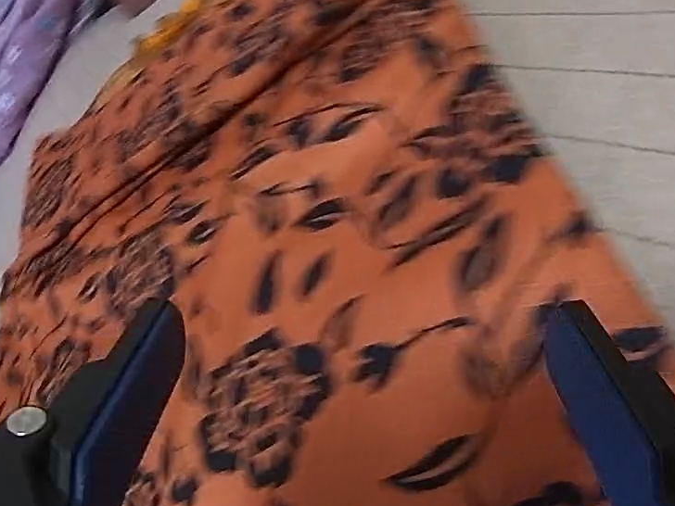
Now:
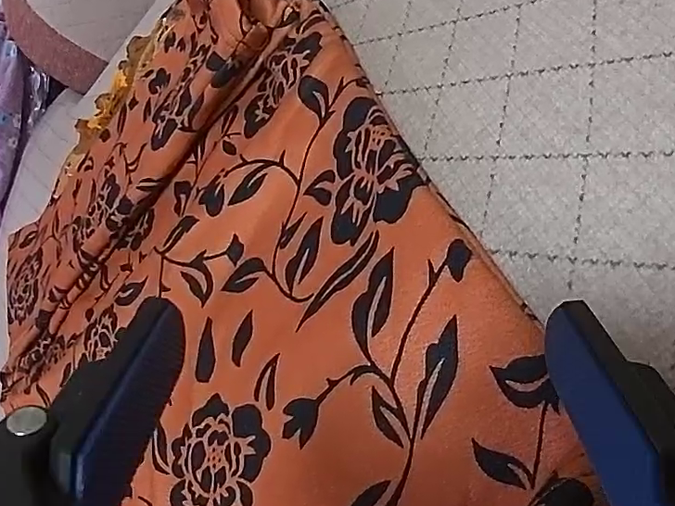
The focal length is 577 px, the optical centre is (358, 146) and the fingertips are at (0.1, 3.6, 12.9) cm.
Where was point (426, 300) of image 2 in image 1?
[533, 264]
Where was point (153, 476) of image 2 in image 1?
[178, 408]
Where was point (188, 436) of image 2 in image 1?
[230, 368]
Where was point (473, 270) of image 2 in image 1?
[587, 242]
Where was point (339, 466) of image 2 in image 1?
[416, 415]
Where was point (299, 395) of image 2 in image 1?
[378, 340]
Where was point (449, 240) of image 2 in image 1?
[566, 211]
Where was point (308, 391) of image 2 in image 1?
[389, 337]
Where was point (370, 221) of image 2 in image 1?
[480, 181]
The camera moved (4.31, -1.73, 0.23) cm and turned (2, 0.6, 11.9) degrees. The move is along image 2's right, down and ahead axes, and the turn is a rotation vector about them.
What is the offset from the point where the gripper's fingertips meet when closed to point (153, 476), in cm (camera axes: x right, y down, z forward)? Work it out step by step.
Match in image 1: (178, 408)
Lens distortion: too large to triangulate
Depth ≈ 24.6 cm
Right of the camera ≈ -10.5 cm
Down from the camera ≈ 16.9 cm
Offset = (right, down, depth) - fingertips = (-10.5, 16.9, 24.6) - (0.1, 3.6, 12.9) = (-10.6, 13.3, 11.7) cm
Between the fingers? no
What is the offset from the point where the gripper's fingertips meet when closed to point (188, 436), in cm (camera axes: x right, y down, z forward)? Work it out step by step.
Match in image 1: (230, 368)
Lens distortion: too large to triangulate
Depth ≈ 24.0 cm
Right of the camera ≈ -8.0 cm
Down from the camera ≈ 13.7 cm
Offset = (right, down, depth) - fingertips = (-8.0, 13.7, 24.0) - (0.1, 3.6, 12.9) = (-8.1, 10.1, 11.1) cm
Between the fingers? no
